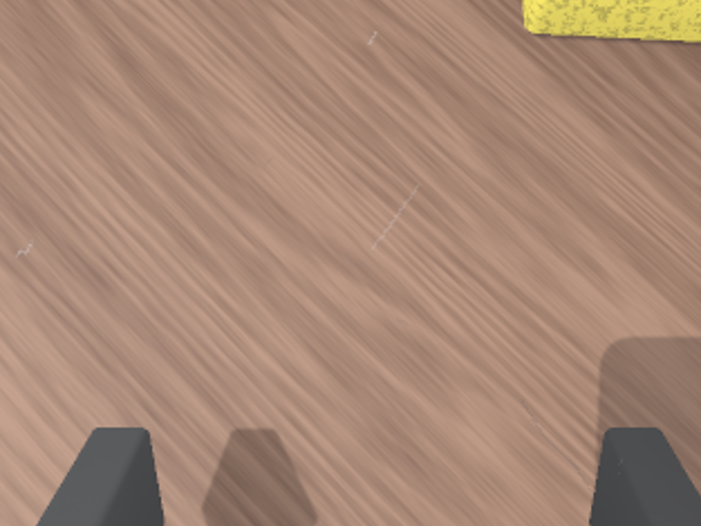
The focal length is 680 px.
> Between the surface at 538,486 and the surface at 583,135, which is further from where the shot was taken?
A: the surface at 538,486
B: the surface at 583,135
B
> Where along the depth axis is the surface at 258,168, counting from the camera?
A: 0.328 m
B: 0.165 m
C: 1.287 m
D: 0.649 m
B
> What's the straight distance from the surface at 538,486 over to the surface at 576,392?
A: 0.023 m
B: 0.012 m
A
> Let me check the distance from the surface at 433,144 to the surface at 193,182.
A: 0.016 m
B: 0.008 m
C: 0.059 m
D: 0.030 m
C
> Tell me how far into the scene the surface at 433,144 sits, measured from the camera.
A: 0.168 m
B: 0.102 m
A
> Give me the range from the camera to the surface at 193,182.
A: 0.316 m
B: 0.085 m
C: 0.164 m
C
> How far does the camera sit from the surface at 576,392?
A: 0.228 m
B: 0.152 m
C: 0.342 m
B
